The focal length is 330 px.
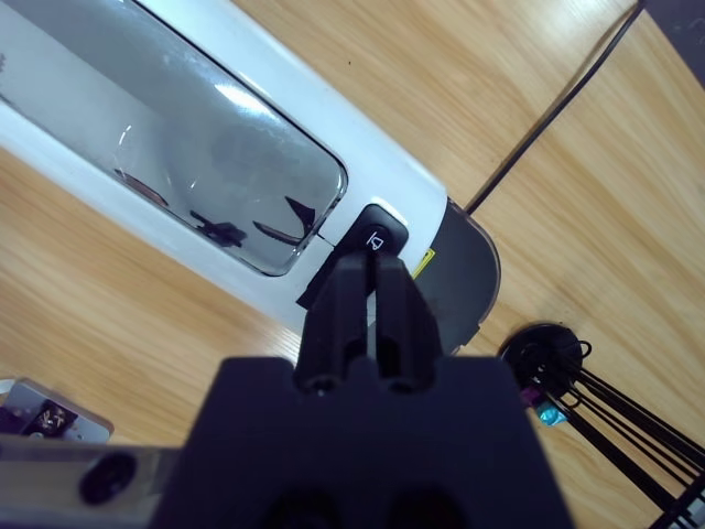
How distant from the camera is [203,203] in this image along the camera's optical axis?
0.368ft

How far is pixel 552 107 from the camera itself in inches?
13.07

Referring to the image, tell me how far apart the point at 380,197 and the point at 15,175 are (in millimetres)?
370

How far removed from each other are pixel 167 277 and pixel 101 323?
0.084 metres

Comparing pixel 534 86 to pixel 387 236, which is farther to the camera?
pixel 534 86

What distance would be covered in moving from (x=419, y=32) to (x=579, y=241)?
0.918ft

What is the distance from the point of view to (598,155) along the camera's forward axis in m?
0.350

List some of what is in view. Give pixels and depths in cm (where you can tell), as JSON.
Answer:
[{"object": "small black button", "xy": [379, 235], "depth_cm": 11.9}, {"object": "grey water tank lid", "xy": [463, 276]}]

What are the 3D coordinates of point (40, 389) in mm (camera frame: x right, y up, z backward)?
(-336, -114, -332)

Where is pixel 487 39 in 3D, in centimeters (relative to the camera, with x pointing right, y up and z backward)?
(12.1, 23.1, -31.1)

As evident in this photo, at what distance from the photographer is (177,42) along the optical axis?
101 mm

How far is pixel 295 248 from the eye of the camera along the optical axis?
0.118 meters

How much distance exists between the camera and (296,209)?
0.114 meters

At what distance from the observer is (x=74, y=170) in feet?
0.361

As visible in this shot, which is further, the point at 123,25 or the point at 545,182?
the point at 545,182

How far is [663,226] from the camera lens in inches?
14.99

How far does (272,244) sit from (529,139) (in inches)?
12.79

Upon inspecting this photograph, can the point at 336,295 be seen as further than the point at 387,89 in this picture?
No
